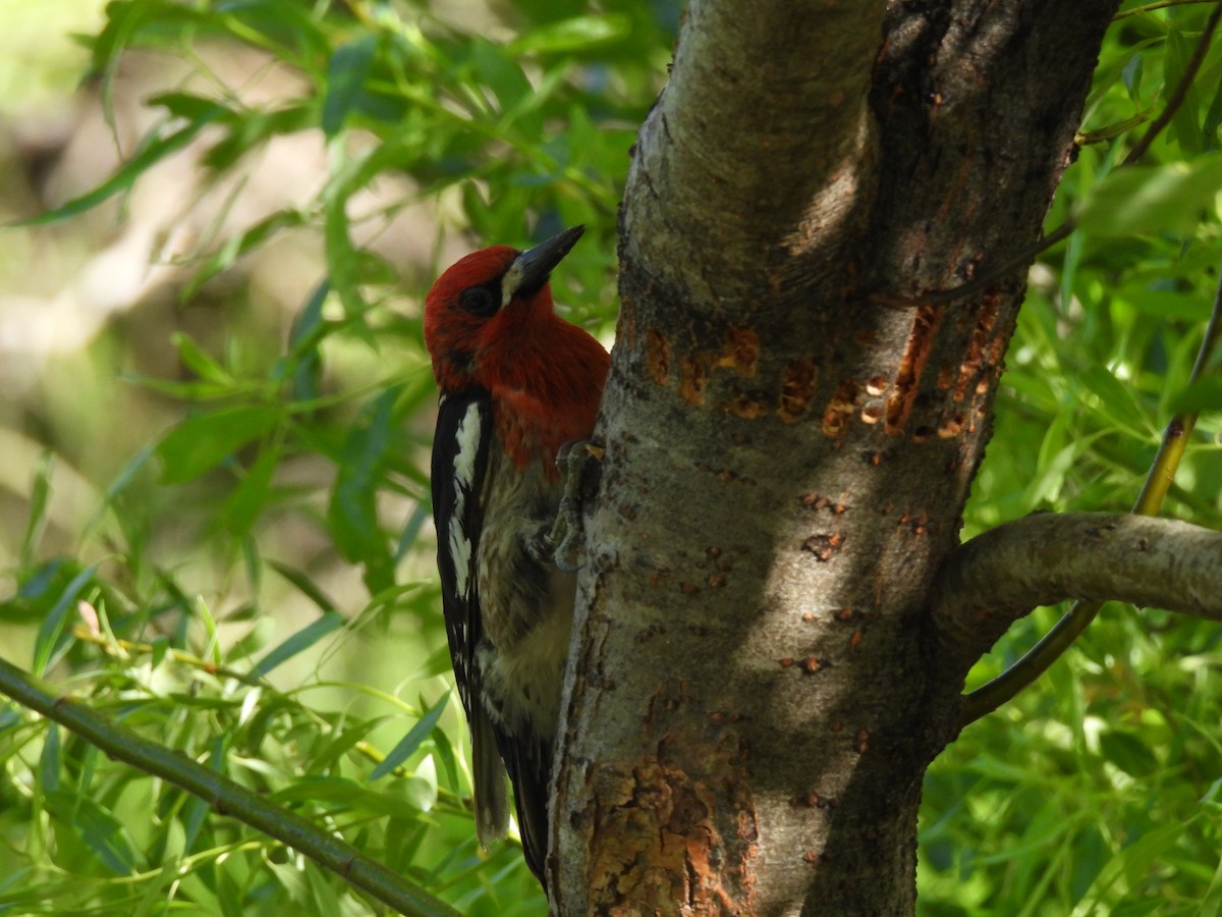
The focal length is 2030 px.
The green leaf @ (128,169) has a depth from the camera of 58 centimetres.
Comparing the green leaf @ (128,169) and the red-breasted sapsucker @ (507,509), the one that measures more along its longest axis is the red-breasted sapsucker.
